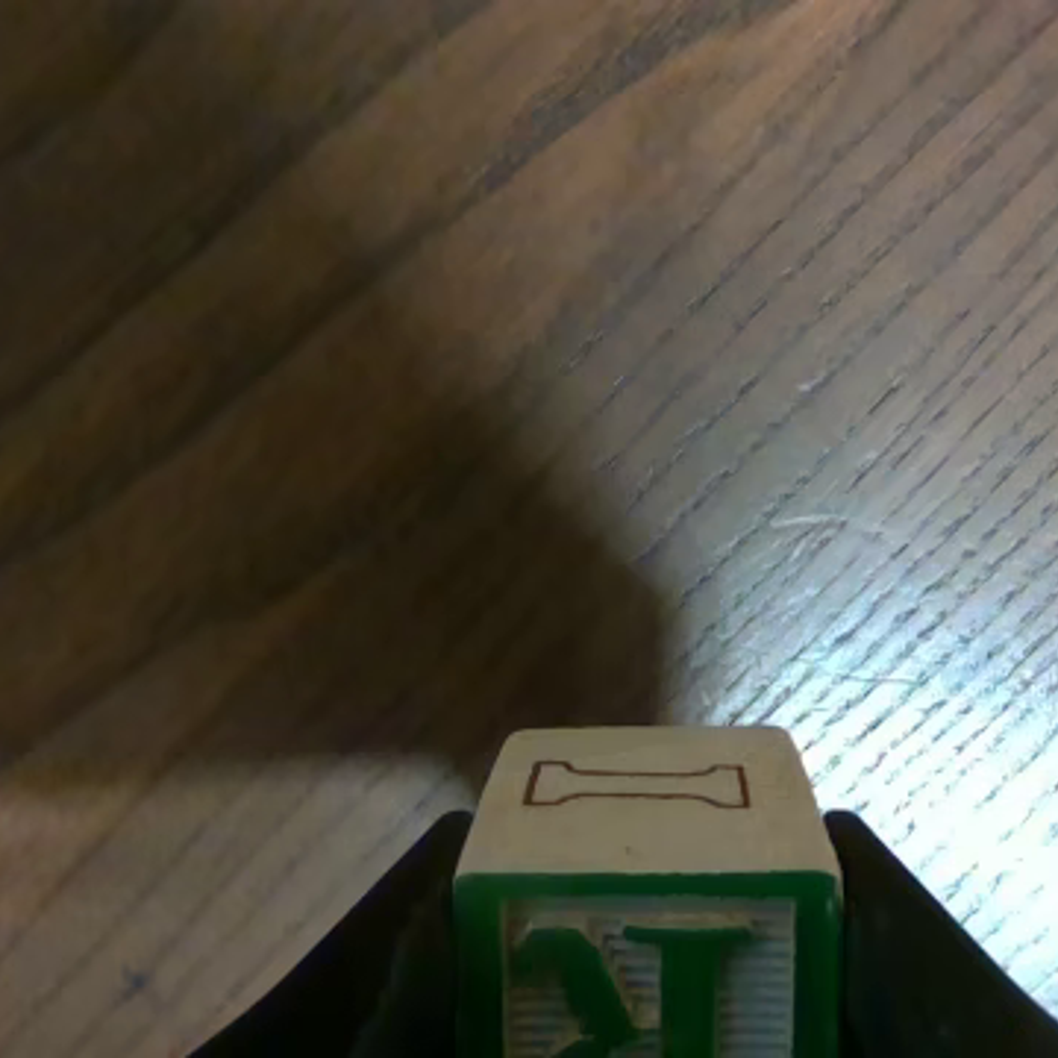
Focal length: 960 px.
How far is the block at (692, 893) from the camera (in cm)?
7.5
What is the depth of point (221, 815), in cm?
11.5
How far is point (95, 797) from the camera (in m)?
0.113
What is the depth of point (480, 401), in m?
0.108
